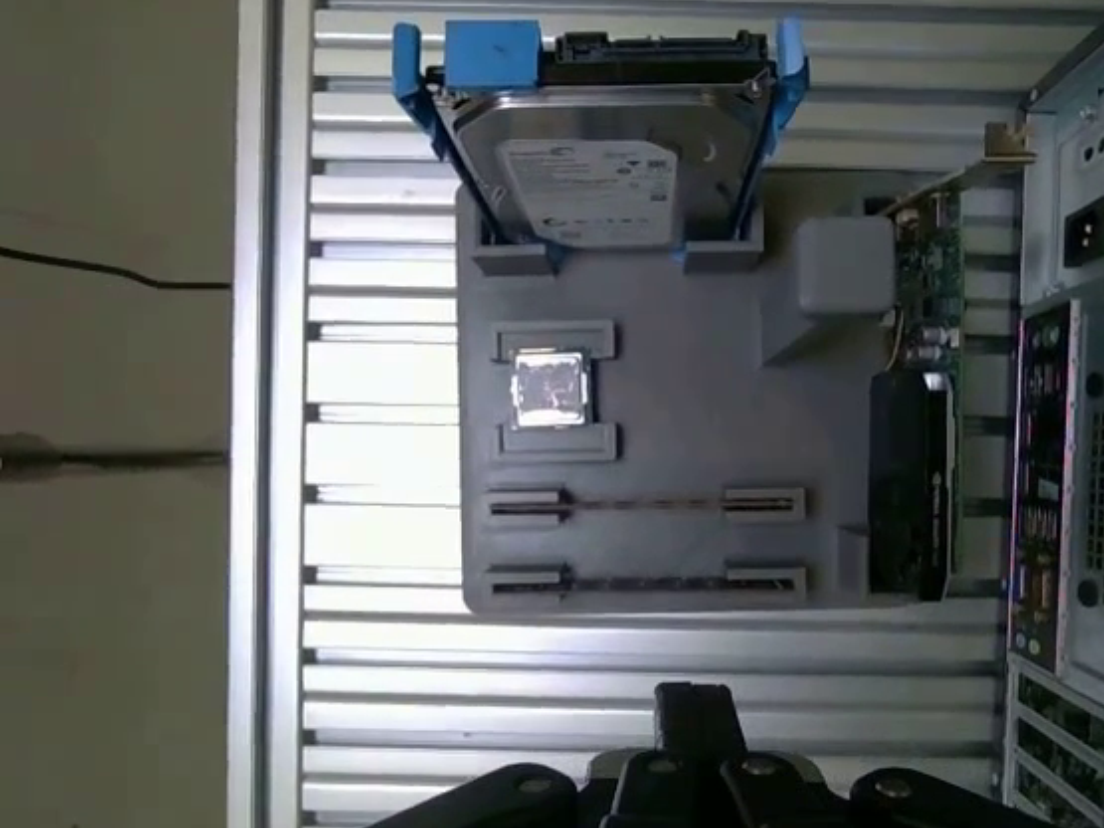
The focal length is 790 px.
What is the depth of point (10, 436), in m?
0.483
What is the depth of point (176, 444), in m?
1.174
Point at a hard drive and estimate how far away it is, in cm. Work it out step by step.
Pixel: (593, 140)
Edge pixels: (428, 134), (776, 134)
Size in the image = 776 - 428 = 348 px
True size ≈ 10.9 cm
Depth = focal length × true size / size in the image = 790 × 10.9 / 348 = 24.7 cm
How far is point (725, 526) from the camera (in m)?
0.370
